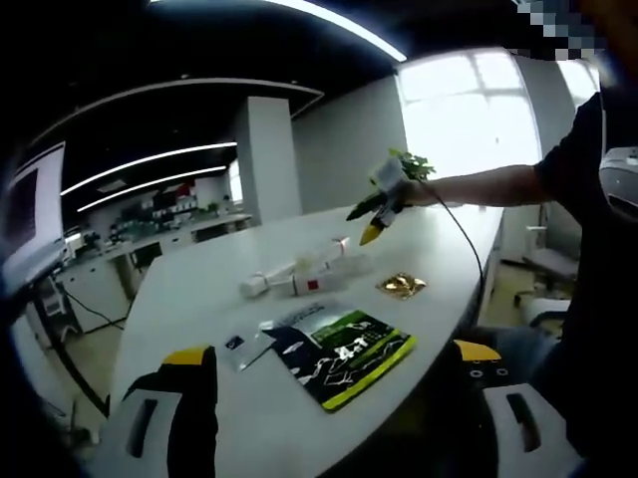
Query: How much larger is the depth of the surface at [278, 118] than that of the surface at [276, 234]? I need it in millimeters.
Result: about 1840 millimeters
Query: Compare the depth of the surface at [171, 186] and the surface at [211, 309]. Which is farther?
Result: the surface at [171, 186]
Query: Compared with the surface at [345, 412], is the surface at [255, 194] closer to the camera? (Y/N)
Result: N
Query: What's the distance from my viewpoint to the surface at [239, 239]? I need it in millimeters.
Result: about 895 millimeters
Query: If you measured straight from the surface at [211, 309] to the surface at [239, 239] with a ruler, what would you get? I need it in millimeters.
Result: about 636 millimeters
